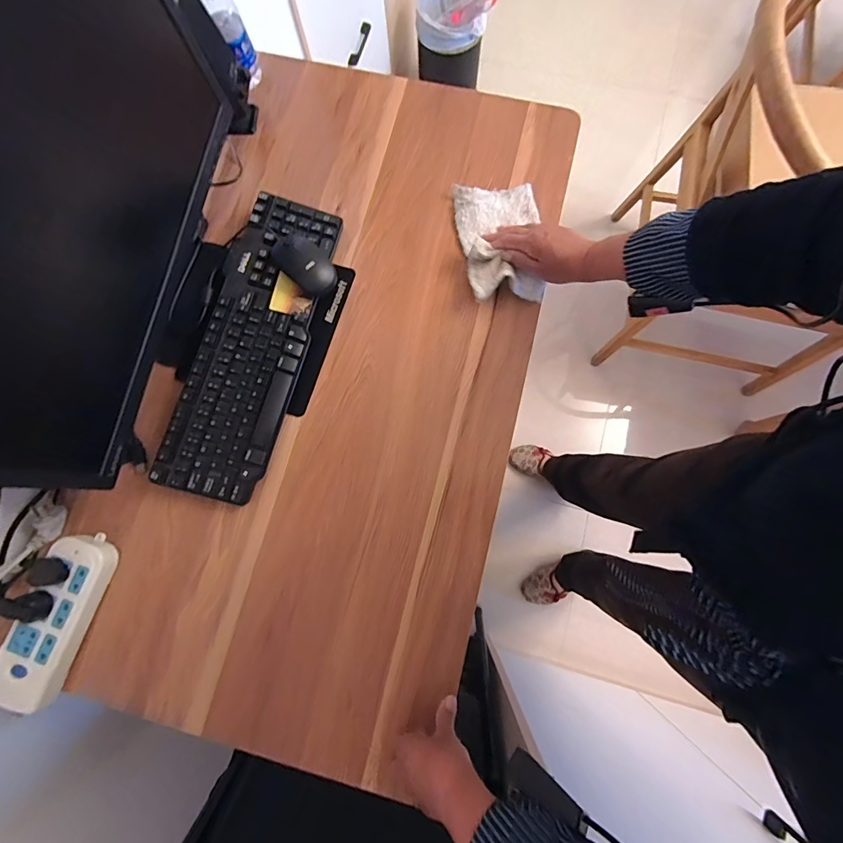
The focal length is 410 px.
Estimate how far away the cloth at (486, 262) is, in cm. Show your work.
Endpoints: (528, 183), (528, 301)
Real span ≈ 17.0 cm
Apparent span = 301 − 183 = 118 px
Depth = focal length × real span ÷ apparent span = 410 × 17.0 ÷ 118 = 59.1 cm
